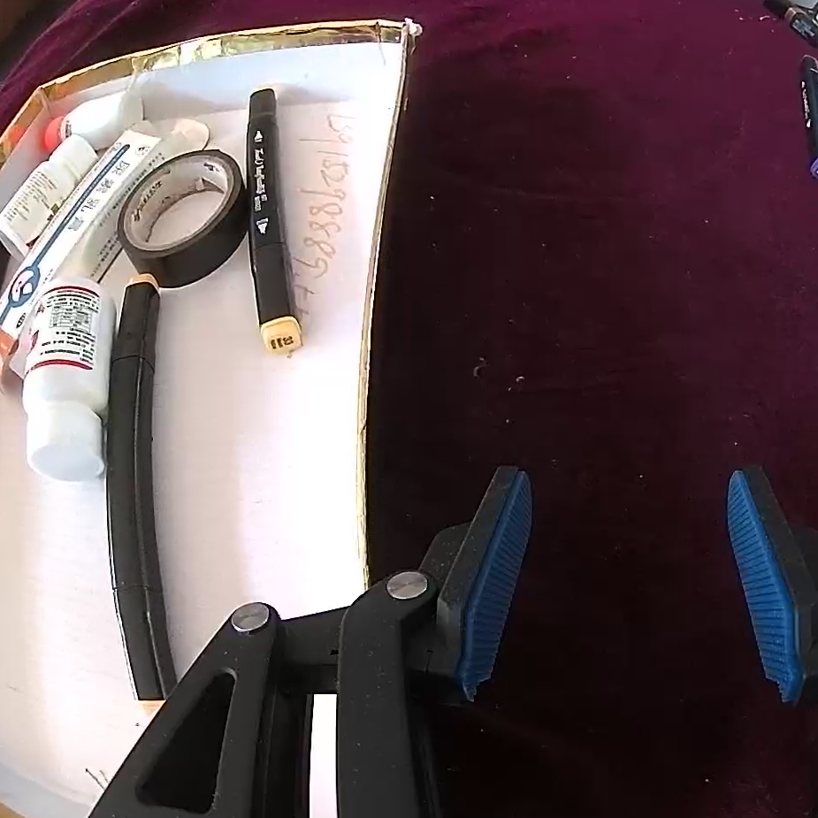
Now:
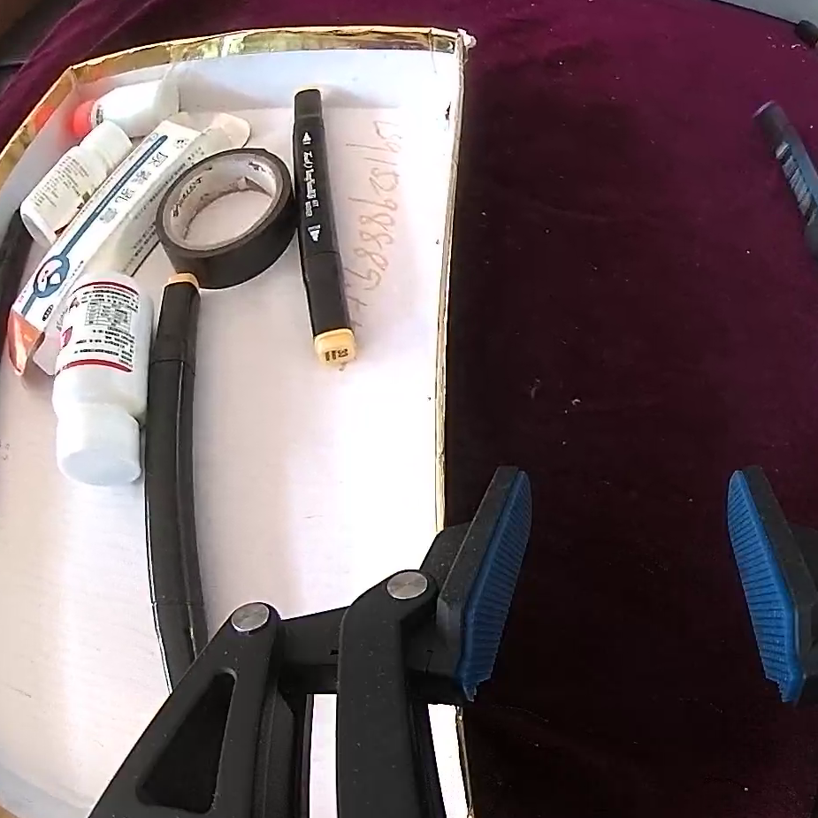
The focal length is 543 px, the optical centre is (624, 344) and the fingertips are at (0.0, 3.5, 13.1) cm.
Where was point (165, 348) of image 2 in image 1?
[126, 346]
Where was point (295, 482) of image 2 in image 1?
[245, 470]
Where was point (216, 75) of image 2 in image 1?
[176, 83]
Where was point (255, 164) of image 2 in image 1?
[209, 165]
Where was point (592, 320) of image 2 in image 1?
[544, 299]
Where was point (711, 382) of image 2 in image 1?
[675, 360]
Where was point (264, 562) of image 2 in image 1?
[218, 550]
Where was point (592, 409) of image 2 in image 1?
[542, 388]
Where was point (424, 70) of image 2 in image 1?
[373, 61]
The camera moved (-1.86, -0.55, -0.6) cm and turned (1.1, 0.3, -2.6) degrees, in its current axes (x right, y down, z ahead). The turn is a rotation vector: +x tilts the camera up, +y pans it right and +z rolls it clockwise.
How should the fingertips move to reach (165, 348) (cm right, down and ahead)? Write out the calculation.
Same point in image 1: (126, 346)
Lens distortion: too large to triangulate
Estimated depth ≈ 12.4 cm
Right of the camera ≈ -14.3 cm
Down from the camera ≈ 0.1 cm
Offset = (right, down, depth) − fingertips = (-14.3, 0.1, 12.4) − (0.0, 3.5, 13.1) = (-14.3, -3.4, -0.7) cm
Between the fingers? no
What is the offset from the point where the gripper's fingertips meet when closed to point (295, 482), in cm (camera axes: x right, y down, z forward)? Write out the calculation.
Same point in image 1: (245, 470)
Lens distortion: too large to triangulate
Estimated depth ≈ 13.4 cm
Right of the camera ≈ -9.6 cm
Down from the camera ≈ 4.0 cm
Offset = (right, down, depth) − fingertips = (-9.6, 4.0, 13.4) − (0.0, 3.5, 13.1) = (-9.6, 0.5, 0.3) cm
Between the fingers? no
